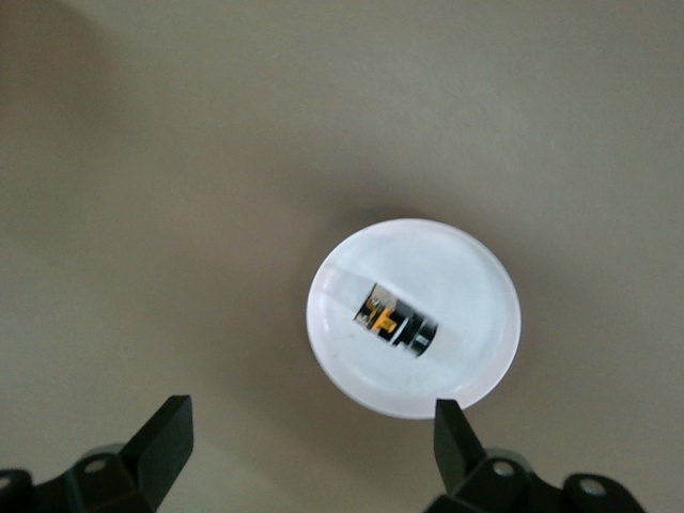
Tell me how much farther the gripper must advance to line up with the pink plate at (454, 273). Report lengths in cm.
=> Approximately 19.2 cm
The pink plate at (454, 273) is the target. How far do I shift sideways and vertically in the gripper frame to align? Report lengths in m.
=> Right by 0.106 m / up by 0.025 m
